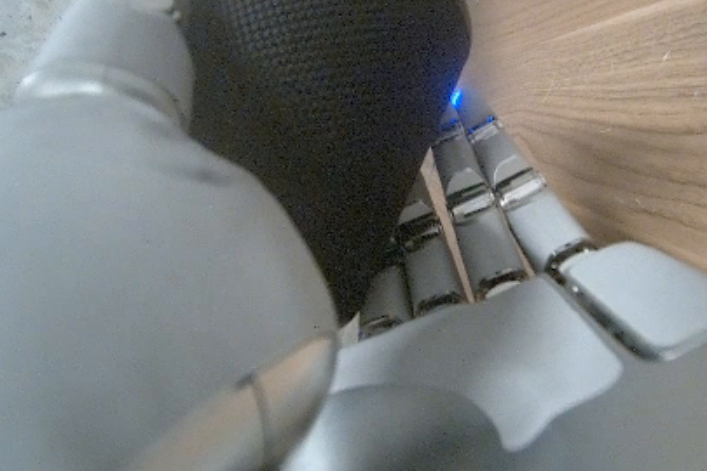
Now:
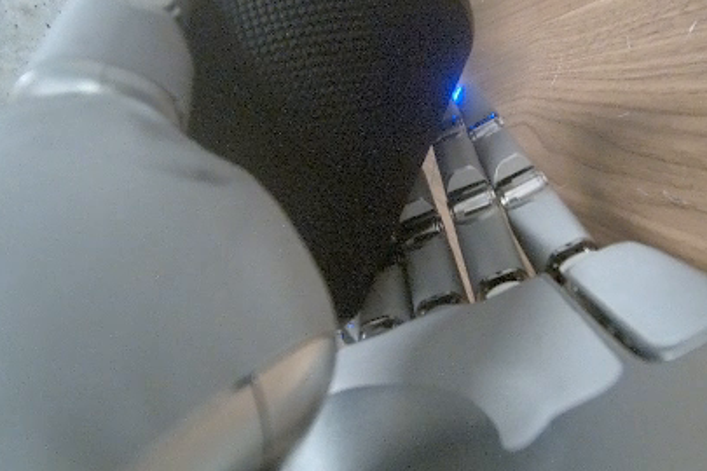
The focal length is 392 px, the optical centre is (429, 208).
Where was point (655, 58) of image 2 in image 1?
[634, 82]
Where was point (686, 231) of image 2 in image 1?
[654, 234]
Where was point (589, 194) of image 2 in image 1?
[572, 201]
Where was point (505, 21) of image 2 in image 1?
[504, 39]
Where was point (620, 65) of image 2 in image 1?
[604, 86]
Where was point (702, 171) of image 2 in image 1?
[669, 183]
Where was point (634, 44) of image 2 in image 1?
[617, 68]
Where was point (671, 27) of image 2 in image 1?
[648, 55]
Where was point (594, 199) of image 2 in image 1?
[576, 206]
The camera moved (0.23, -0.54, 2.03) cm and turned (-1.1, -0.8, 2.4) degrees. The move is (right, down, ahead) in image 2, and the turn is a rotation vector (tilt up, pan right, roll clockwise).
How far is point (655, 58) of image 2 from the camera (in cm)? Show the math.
Match in image 1: (634, 82)
Lens distortion: small, but non-square pixels can throw off triangulation
Estimated depth ≈ 18.8 cm
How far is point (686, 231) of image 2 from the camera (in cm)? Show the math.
Match in image 1: (654, 234)
Lens distortion: small
With the camera's turn undone = (654, 234) rotated by (1.1, 0.8, -2.4) degrees = (662, 217)
Shift in x = 662 − 686 = -24 px
Pixels from centre = 662 − 429 = 233 px
Depth = (focal length × move right − pixels from centre × move ahead) / shift = (392 × 0.23 − 233 × 2.03) / (-24) = (90.16 − 472.99) / (-24) = -382.83 / (-24) = 16.0 cm
